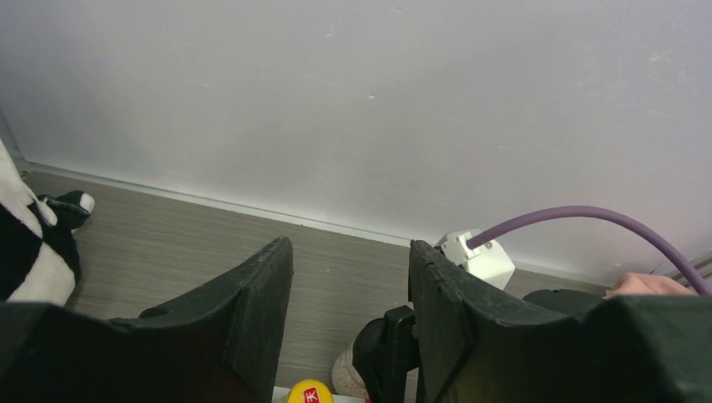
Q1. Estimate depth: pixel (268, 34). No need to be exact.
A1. Approx. 15 inches

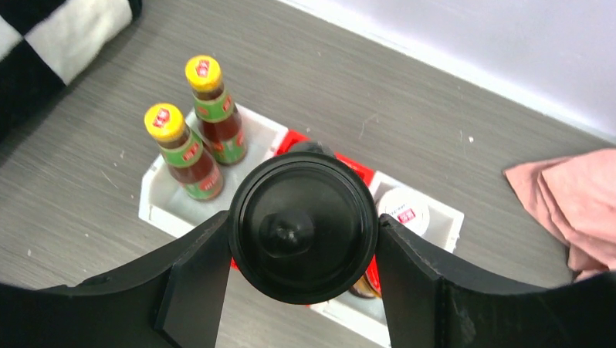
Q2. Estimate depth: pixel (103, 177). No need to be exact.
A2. Approx. 18 inches

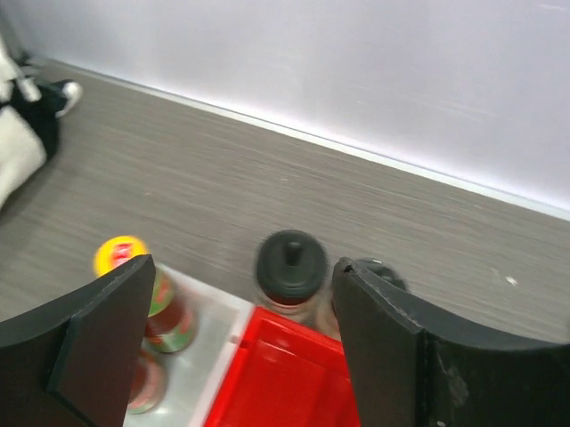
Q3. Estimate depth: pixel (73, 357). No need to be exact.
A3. Approx. 3 inches

